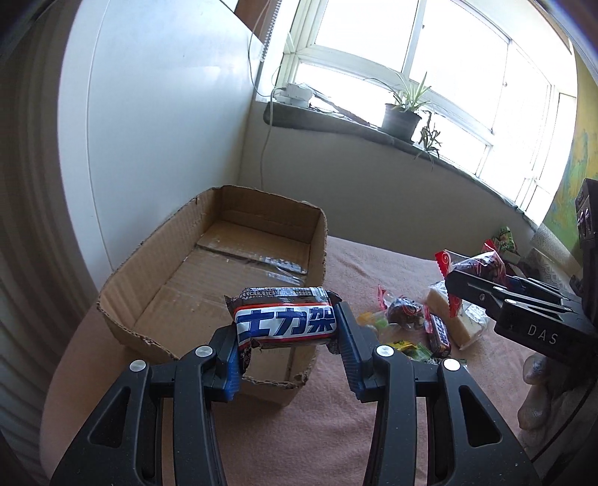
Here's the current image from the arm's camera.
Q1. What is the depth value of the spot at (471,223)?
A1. 790 mm

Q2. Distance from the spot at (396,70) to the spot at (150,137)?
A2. 1547 mm

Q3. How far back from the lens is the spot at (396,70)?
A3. 1044 mm

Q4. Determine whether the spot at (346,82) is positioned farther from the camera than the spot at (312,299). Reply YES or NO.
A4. YES

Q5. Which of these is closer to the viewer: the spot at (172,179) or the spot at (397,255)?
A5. The spot at (172,179)

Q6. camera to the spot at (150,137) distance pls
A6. 231 mm

